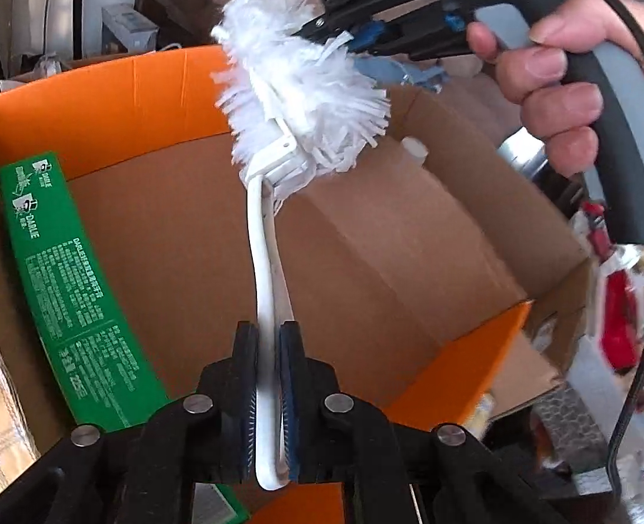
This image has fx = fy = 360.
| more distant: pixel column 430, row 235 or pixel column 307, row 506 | pixel column 430, row 235 |
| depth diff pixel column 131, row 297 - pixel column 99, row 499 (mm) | 153 |
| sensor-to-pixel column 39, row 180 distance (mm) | 158 |
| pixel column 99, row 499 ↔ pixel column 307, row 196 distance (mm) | 285 |
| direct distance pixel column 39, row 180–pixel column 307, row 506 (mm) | 228 |
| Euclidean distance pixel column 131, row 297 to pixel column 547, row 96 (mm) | 241 |
